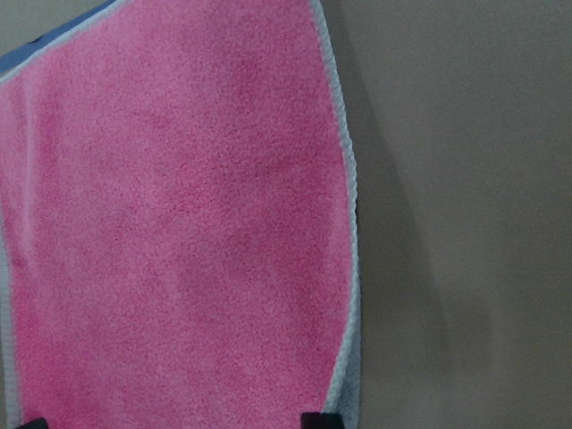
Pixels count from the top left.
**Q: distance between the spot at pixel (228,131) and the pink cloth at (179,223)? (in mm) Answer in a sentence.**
Measured point to point, the spot at pixel (228,131) and the pink cloth at (179,223) are 53 mm apart.

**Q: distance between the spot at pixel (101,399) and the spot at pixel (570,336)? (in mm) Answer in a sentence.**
Measured point to point, the spot at pixel (101,399) and the spot at pixel (570,336) are 237 mm apart.

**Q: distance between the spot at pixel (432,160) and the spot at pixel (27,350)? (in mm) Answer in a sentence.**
Measured point to point, the spot at pixel (432,160) and the spot at pixel (27,350) are 269 mm apart.

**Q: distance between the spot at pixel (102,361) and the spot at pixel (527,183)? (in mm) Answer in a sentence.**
Measured point to point, the spot at pixel (102,361) and the spot at pixel (527,183) are 233 mm apart.

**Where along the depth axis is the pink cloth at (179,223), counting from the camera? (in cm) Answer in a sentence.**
The pink cloth at (179,223) has a depth from the camera of 21.0 cm.

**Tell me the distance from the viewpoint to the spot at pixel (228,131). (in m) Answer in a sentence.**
The distance between the lens and the spot at pixel (228,131) is 0.198 m.

